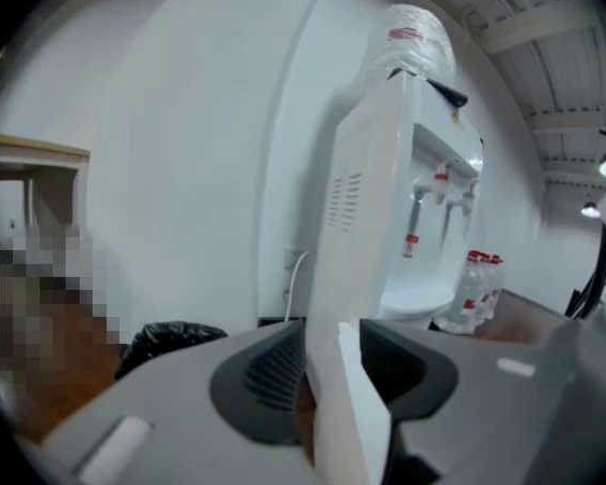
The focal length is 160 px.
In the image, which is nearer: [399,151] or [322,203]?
[399,151]

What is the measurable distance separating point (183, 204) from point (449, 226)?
0.572 m

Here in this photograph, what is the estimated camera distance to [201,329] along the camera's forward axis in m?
0.321

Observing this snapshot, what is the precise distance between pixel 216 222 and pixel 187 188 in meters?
0.098

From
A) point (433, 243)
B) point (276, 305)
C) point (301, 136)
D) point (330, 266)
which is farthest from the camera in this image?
point (276, 305)

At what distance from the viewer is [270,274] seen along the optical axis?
0.623 meters

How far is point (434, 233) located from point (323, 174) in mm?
424

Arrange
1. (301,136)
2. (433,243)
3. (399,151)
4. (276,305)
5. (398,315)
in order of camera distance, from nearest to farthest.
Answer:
1. (399,151)
2. (398,315)
3. (433,243)
4. (301,136)
5. (276,305)

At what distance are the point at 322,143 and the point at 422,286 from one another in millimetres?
550

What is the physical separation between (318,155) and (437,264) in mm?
507

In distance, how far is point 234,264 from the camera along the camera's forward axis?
35.1cm

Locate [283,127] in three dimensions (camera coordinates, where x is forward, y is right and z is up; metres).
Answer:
(0.497, -0.075, 0.398)

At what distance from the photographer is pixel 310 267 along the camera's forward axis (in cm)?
64.5

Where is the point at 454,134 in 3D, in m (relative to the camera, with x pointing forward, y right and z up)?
(0.183, 0.265, 0.197)

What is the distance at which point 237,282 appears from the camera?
0.360 meters

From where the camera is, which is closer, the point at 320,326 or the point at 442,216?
the point at 442,216

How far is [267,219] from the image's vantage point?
1.874 feet

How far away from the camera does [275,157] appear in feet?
1.709

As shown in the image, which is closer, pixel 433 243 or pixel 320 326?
pixel 433 243

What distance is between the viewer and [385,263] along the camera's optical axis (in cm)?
21.0

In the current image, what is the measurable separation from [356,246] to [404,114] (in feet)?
0.709

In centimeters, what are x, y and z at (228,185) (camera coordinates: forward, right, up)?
(31.6, -15.5, 11.6)

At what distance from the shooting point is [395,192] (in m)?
0.188
